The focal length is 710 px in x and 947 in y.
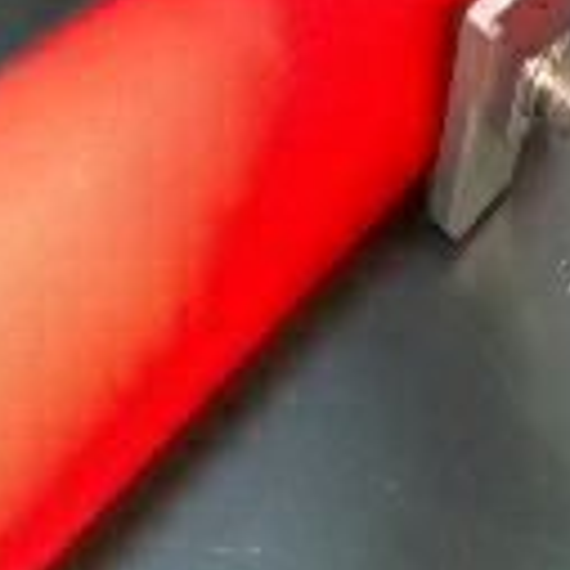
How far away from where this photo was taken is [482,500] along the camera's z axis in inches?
4.50

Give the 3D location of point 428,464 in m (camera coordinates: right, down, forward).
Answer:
(0.024, 0.022, 0.118)

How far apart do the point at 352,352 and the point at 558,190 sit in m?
0.051

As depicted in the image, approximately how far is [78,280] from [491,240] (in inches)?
3.17

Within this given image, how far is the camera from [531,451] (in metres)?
0.117

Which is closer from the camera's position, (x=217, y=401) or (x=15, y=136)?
(x=15, y=136)

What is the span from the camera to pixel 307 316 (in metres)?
0.133

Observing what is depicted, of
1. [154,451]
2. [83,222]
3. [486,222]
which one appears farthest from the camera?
[486,222]

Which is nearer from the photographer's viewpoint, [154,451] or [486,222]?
[154,451]

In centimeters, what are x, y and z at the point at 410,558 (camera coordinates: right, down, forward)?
(2.0, 3.2, 11.1)

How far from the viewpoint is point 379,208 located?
0.129 meters

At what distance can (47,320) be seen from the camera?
0.308ft

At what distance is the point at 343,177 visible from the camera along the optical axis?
0.116 meters

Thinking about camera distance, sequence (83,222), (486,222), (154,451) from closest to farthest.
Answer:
(83,222) < (154,451) < (486,222)

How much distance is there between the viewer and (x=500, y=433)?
0.119 meters

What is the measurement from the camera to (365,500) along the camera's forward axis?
0.382ft

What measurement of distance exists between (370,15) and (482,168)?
0.030m

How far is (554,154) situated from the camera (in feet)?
0.477

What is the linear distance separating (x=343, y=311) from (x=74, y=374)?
2.12 inches

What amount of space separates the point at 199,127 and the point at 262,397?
4.1cm

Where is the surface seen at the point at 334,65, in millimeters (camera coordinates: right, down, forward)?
(8, -26, 111)

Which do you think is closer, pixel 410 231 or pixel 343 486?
pixel 343 486
